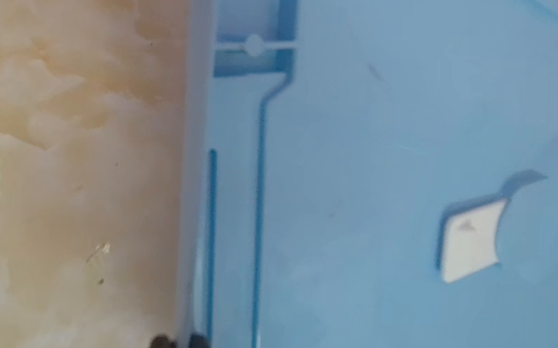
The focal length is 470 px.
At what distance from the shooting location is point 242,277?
0.343 ft

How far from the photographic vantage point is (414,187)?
13.2 cm

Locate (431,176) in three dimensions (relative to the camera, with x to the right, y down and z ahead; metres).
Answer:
(0.038, -0.001, 0.135)

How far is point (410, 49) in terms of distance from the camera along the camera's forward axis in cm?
12.1

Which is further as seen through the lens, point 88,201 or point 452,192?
point 88,201

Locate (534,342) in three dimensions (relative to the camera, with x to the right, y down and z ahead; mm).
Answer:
(80, 49, 186)

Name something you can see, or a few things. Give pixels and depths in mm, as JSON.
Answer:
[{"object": "blue lid", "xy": [500, 114], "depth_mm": 147}]

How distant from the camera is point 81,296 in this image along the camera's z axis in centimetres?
17.6

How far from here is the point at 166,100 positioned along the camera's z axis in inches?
6.94

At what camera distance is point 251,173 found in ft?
0.325

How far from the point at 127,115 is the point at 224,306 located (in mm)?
94

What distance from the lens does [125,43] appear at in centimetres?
16.5

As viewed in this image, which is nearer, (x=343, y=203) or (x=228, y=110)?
(x=228, y=110)

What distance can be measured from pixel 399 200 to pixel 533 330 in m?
0.084

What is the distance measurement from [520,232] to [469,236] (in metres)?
0.025

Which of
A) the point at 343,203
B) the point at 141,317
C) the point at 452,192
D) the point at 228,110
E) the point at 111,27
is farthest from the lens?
the point at 141,317

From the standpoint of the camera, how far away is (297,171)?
0.108m

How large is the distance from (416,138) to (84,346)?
141 mm
